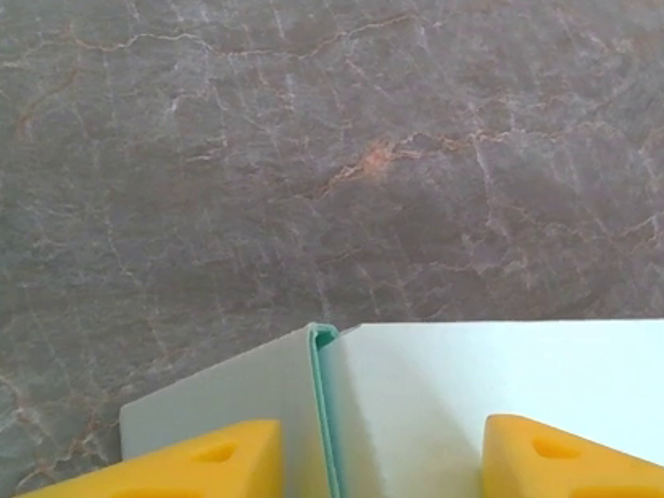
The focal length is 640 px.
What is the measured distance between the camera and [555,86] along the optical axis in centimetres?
33.9

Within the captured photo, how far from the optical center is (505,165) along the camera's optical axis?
0.294 meters

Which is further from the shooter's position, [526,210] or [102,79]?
[526,210]

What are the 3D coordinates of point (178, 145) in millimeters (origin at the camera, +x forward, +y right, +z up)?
(206, -49, 33)

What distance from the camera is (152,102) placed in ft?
0.676

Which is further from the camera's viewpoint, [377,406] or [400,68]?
[400,68]

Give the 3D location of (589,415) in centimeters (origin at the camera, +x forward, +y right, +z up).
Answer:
(12.3, 5.1, -3.3)

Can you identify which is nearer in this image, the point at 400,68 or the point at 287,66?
the point at 287,66

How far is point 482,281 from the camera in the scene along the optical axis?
0.263 meters

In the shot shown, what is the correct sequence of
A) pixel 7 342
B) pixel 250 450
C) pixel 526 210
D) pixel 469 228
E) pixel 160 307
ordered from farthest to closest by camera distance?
pixel 526 210 → pixel 469 228 → pixel 160 307 → pixel 7 342 → pixel 250 450

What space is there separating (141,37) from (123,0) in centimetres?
1.4

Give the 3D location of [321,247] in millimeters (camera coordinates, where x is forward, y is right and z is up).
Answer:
(224, -3, 1)

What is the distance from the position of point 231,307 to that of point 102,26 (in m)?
0.099

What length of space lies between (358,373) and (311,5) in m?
0.198

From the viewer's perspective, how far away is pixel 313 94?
0.244 meters

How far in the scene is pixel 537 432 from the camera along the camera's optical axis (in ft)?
0.276

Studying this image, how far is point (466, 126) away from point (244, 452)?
233 mm

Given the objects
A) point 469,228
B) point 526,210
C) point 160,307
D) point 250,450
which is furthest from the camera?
point 526,210

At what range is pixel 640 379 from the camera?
0.136 meters

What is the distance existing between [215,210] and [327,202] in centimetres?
4.4

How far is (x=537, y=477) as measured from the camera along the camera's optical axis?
0.072 m

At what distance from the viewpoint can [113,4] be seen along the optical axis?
20.9 cm

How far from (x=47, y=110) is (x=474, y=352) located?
5.65 inches
